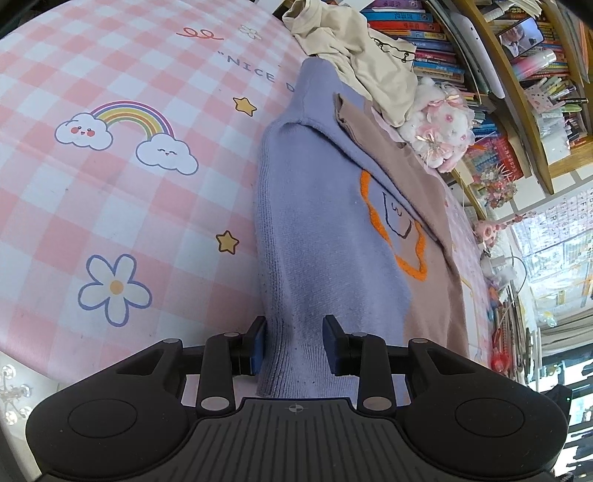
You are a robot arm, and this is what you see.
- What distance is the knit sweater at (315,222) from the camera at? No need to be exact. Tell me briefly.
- It's roughly 8 inches from the lens.
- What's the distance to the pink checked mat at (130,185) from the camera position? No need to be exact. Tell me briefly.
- Looks like 5 inches.
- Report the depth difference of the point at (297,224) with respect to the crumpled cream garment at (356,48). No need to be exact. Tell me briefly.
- My estimate is -8 inches.
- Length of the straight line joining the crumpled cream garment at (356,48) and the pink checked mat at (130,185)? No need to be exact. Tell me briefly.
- 18 inches
